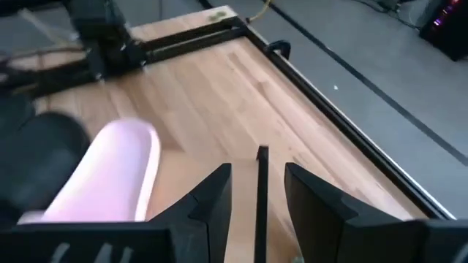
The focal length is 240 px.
Moving straight along its axis, the tool tip reaches the level of the thin black frame bar near (261,179) after 13 centimetres.
On the wrist cam picture, the thin black frame bar near (261,179) is away from where the fingers aim, vertically, by 8 centimetres down.
